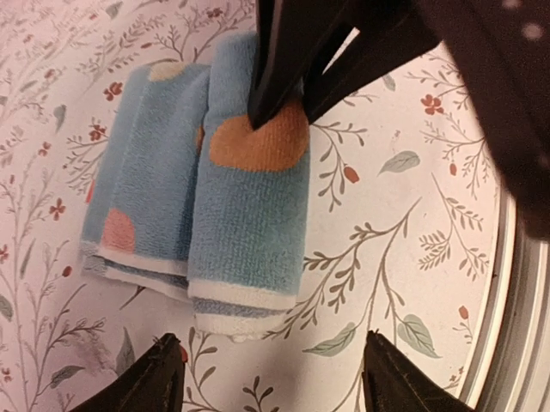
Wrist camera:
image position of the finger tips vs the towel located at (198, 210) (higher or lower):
Lower
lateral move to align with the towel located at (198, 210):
0.027 m to the left
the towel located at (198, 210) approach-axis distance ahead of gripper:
0.028 m
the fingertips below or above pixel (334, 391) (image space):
Above
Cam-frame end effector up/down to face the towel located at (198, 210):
Up
